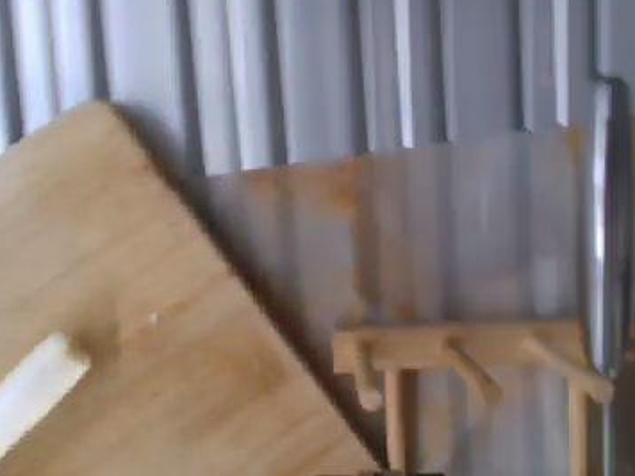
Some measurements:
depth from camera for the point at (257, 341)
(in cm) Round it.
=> Estimated at 34 cm.
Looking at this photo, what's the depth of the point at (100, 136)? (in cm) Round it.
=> 33 cm.
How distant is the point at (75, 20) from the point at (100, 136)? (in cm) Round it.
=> About 5 cm, straight-line.
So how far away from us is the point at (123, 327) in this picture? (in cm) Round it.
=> Maybe 33 cm.
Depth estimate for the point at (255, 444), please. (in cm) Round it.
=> 34 cm.
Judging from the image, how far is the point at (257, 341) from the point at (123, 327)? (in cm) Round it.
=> roughly 5 cm
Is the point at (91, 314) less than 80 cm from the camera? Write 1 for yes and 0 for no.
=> 1
